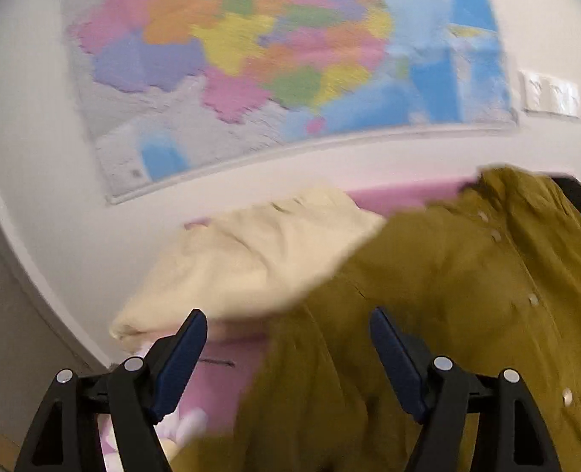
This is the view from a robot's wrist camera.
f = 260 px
Query: Let me check the distance from the surface at (217, 125) to the surface at (171, 258). In cm, please.
Result: 26.0
Query: closer one? the surface at (217, 125) / the surface at (82, 308)
Result: surface at (217, 125)
Query: Estimate the distance from the camera to the surface at (169, 203). In cm, please.
Result: 57.0
Query: For this photo, is the surface at (234, 68) or the surface at (193, 303) closer to the camera?
Result: surface at (193, 303)
Query: Which is nearer to the camera, would you say: the surface at (171, 258) or the surface at (229, 391)?
Result: surface at (229, 391)
Query: Between the surface at (82, 308) and the surface at (229, 391), what's the distance? In cm, please.
Result: 121.8
Query: For the log: distance between the surface at (169, 203) and the surface at (193, 303)? In cm, please.
Result: 34.3
